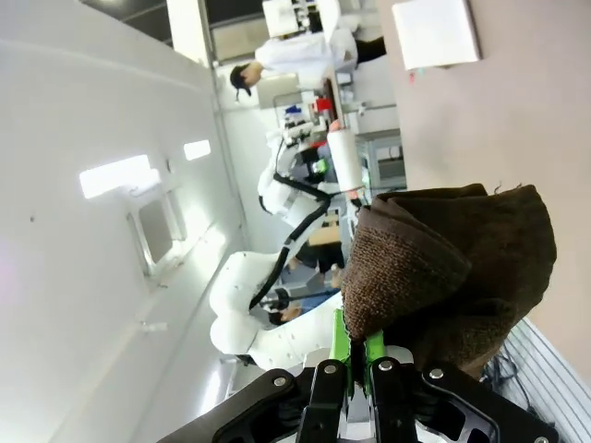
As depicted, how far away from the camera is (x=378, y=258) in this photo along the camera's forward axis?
0.422 ft

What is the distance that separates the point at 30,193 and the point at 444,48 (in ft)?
6.51

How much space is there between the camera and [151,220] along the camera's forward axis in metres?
2.85

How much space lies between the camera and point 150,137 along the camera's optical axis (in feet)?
9.92

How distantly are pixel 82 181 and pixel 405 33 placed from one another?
2.21 m

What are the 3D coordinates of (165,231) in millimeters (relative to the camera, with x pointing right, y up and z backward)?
(-1197, 6, -3073)

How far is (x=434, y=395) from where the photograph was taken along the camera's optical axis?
0.283 ft

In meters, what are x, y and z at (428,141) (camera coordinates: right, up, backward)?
(0.291, 0.190, -0.655)

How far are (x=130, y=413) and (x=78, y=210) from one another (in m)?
1.44

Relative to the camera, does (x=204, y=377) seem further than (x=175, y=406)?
Yes

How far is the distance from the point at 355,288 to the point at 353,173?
44.3 centimetres

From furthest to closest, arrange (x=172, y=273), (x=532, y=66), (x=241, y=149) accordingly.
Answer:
(x=241, y=149) → (x=172, y=273) → (x=532, y=66)

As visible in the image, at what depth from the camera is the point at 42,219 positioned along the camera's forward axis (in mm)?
1553

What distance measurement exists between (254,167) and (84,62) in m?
3.80

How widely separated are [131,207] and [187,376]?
166.1 cm

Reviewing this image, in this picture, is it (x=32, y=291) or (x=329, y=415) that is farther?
(x=32, y=291)

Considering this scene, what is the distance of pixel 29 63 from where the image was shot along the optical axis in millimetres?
1403

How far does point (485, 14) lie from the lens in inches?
12.50

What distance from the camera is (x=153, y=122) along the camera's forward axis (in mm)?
3126

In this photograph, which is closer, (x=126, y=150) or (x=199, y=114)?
(x=126, y=150)

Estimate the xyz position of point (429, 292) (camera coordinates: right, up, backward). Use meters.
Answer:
(0.055, -0.024, -0.124)

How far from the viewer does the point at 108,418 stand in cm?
171.9

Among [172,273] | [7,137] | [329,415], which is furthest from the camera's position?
[172,273]
